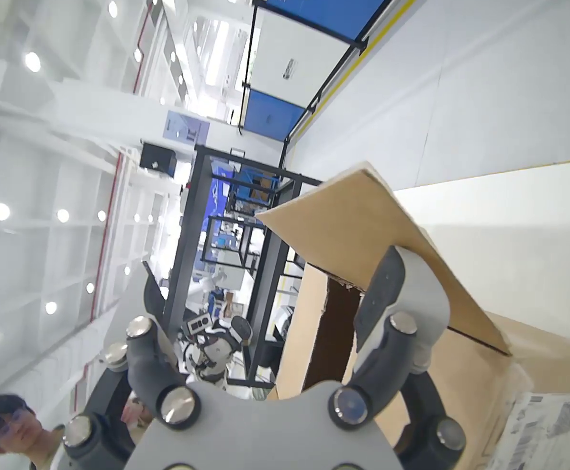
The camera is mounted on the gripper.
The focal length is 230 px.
- Distance of the spot at column 446, row 141 from camera < 0.52 m? Return a boolean.
- False
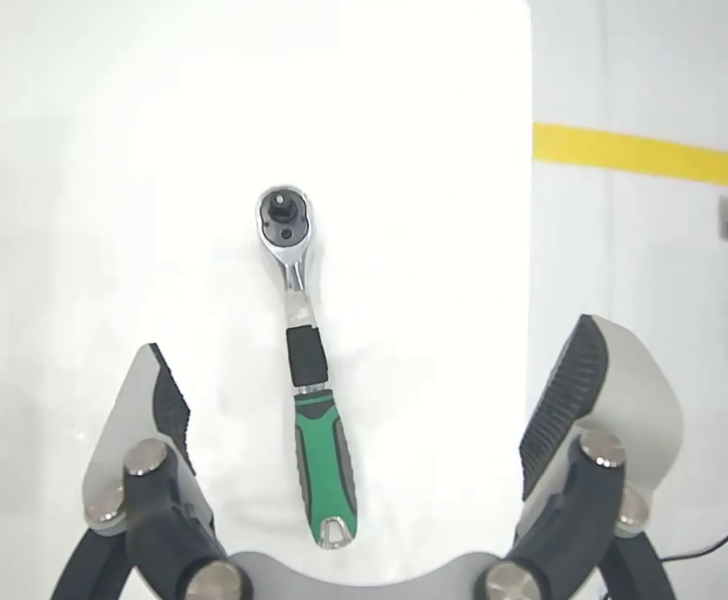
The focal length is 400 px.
- Distance of the spot at column 133, row 185 from camera < 0.4 m? Return a boolean.
- True
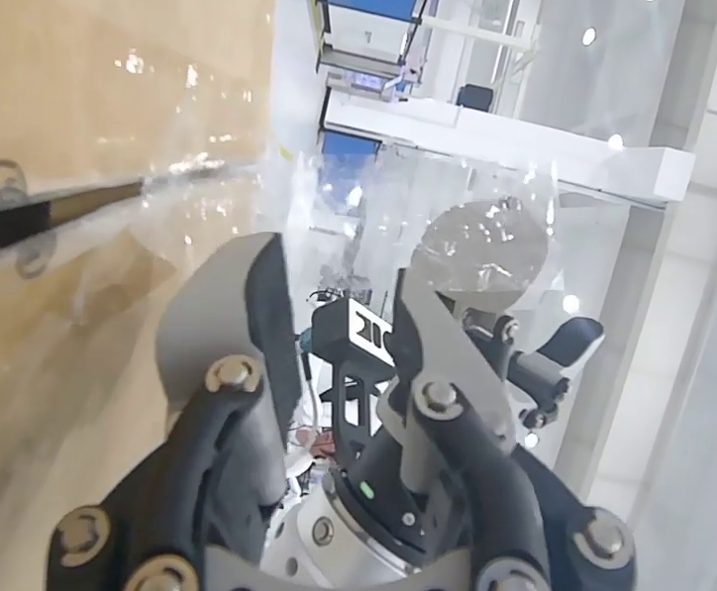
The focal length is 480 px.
- Distance of the spot at column 573, row 62 from camera < 20 m? Return a boolean.
- True
